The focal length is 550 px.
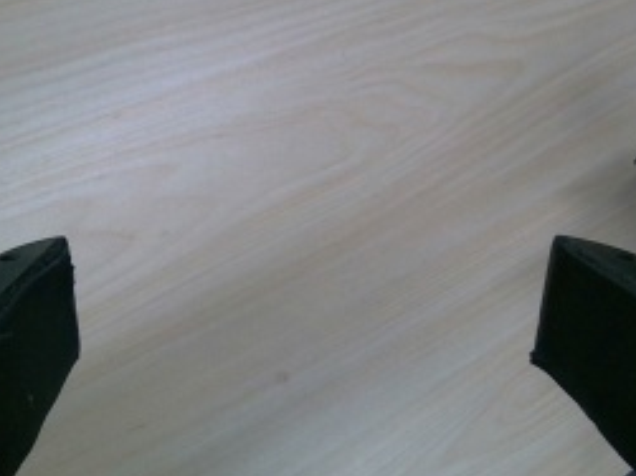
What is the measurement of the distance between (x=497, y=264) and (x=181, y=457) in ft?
0.63

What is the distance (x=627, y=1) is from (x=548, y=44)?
7.6 cm

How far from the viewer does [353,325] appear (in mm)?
272

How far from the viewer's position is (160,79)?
9.34 inches

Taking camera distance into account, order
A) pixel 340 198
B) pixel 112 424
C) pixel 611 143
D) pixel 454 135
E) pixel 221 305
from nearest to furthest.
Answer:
pixel 112 424, pixel 221 305, pixel 340 198, pixel 454 135, pixel 611 143

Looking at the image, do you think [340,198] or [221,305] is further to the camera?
[340,198]

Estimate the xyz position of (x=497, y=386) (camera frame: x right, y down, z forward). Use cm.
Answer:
(9.5, 7.9, 30.7)

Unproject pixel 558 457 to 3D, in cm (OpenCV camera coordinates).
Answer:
(13.1, 12.1, 32.2)

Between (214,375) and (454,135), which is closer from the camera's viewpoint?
(214,375)

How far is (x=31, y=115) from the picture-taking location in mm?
214

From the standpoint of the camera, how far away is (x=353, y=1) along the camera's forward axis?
28.1 cm

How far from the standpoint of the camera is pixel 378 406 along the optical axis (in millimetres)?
275

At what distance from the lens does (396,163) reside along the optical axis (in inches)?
11.31

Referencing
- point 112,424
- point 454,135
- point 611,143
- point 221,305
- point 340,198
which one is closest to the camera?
point 112,424

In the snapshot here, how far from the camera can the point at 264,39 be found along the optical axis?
26.0 centimetres

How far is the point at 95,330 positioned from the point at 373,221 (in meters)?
0.14

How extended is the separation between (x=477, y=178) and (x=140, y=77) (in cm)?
18.4

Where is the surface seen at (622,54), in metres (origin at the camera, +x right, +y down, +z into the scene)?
(0.187, -0.114, 0.362)

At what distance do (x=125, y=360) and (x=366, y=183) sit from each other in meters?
0.14

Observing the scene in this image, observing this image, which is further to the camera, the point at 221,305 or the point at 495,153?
the point at 495,153

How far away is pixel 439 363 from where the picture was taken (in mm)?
292

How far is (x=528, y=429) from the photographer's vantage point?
314 mm

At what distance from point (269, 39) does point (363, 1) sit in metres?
0.06
